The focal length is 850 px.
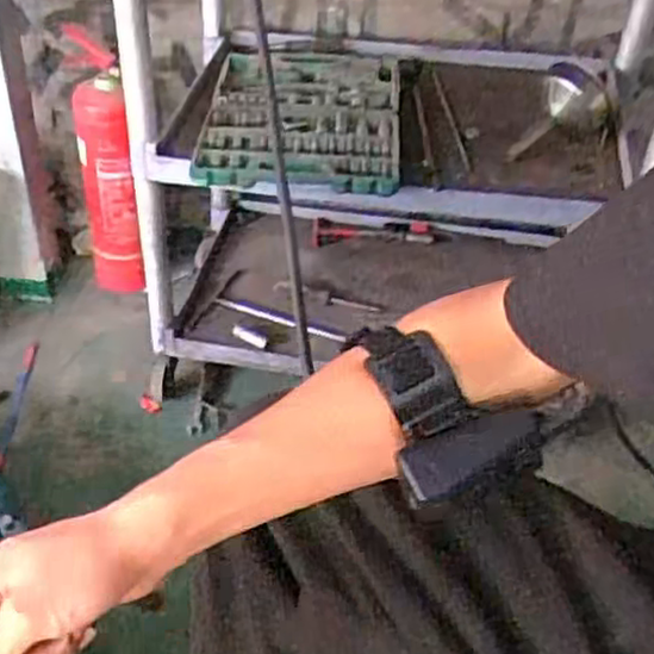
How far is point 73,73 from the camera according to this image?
5.196 feet

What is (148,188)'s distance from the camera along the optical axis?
124.8 cm

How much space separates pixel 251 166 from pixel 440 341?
779mm

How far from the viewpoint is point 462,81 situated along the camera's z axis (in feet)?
4.869

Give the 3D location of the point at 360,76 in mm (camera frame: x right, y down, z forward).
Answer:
(51, -413, 1440)

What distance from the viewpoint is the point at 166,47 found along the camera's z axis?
1.696 metres

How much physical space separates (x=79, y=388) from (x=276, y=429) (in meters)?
1.189

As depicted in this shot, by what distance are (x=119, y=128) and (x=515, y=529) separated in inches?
48.15

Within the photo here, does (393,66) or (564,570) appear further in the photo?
(393,66)

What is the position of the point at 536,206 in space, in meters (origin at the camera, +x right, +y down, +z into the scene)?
(0.281, -0.163, 1.208)

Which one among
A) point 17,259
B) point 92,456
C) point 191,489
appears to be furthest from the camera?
point 17,259

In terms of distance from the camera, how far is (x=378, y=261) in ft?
5.404

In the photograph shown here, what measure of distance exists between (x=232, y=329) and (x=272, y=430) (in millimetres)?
1019

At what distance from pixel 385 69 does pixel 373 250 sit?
368mm

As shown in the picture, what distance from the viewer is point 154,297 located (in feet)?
4.562

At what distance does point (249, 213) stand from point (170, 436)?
1.906 feet

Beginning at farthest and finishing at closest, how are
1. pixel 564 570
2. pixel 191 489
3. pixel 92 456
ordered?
1. pixel 92 456
2. pixel 564 570
3. pixel 191 489

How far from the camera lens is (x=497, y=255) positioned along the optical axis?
162.0cm

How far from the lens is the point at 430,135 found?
1.245 meters

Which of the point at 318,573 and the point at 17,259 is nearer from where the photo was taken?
the point at 318,573

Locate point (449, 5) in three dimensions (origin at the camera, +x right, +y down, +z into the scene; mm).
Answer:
(228, -612, 1681)

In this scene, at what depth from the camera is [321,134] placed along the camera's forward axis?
1245 millimetres

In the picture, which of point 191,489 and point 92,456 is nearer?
point 191,489
